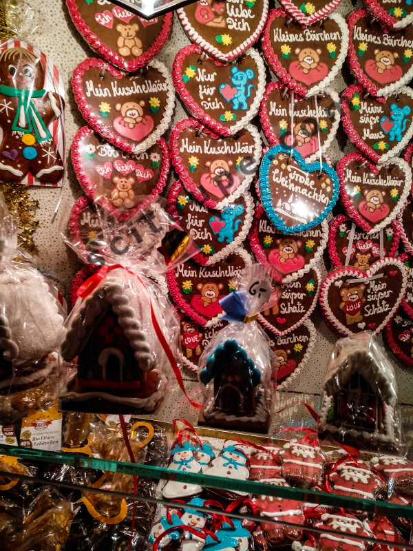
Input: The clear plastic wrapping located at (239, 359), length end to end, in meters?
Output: Approx. 0.197 meters.
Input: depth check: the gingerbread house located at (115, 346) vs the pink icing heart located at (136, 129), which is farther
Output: The pink icing heart.
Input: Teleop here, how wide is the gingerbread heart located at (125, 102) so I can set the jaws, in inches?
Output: Approx. 5.7 inches.
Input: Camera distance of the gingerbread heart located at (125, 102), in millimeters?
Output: Approx. 949 millimeters.
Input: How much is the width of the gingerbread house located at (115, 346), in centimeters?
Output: Approx. 13.4 centimeters.
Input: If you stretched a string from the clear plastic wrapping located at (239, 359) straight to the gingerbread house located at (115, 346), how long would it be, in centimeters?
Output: Approx. 16.0 centimeters.
